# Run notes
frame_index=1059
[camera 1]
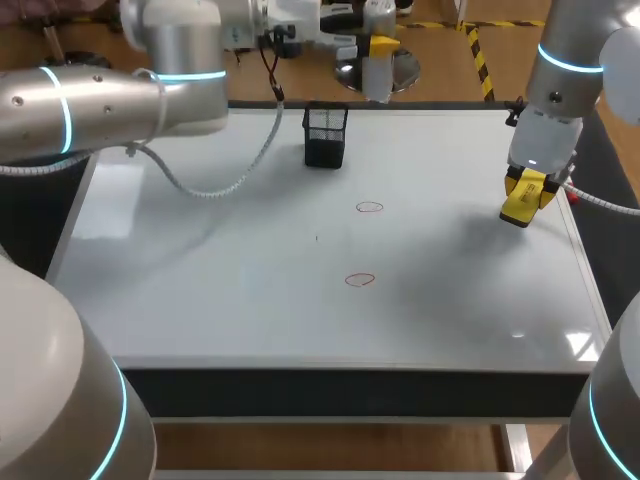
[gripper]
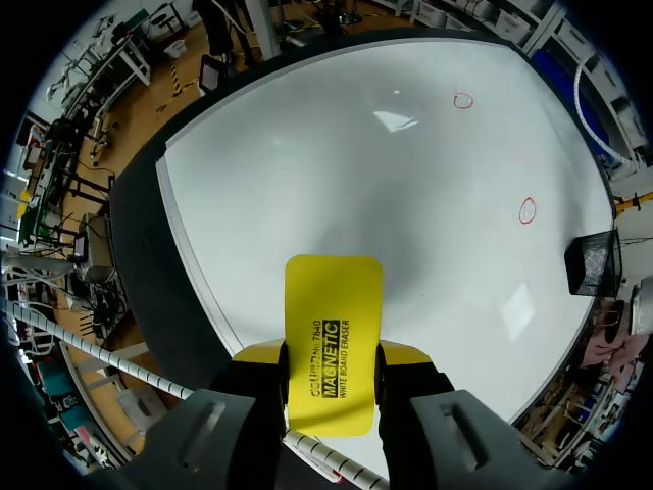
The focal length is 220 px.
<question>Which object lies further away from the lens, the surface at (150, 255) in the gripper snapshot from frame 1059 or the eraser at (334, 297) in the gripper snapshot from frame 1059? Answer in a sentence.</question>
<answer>The surface at (150, 255) in the gripper snapshot from frame 1059 lies farther out.</answer>
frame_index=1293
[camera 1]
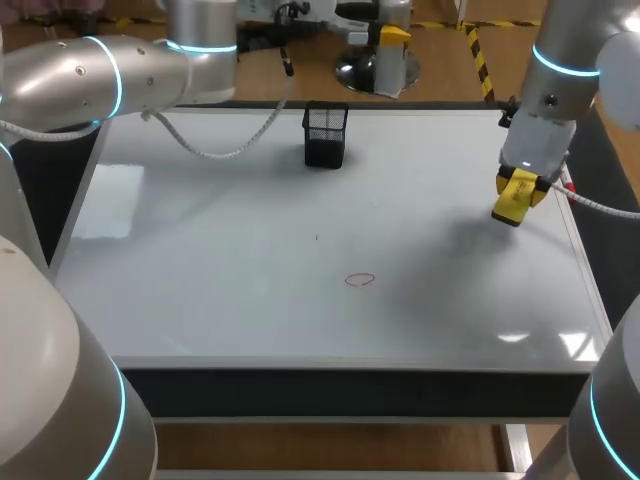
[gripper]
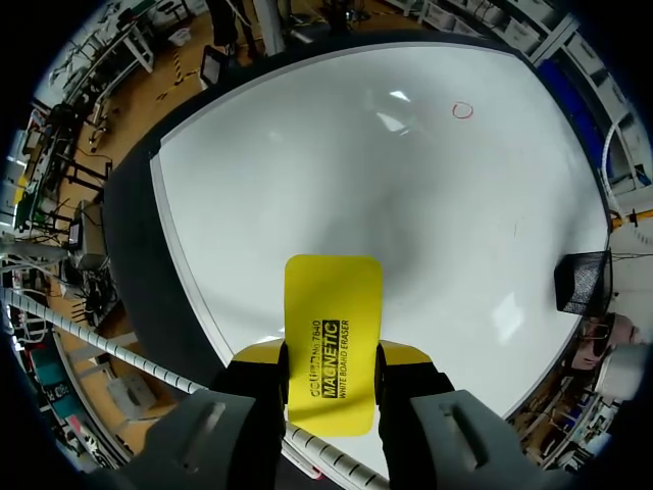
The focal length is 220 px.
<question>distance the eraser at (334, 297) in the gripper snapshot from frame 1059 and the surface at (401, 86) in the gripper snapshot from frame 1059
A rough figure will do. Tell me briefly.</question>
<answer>Around 253 mm, point to point.</answer>
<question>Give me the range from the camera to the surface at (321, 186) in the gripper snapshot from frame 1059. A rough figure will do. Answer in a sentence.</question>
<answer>The surface at (321, 186) in the gripper snapshot from frame 1059 sits about 182 mm away.</answer>
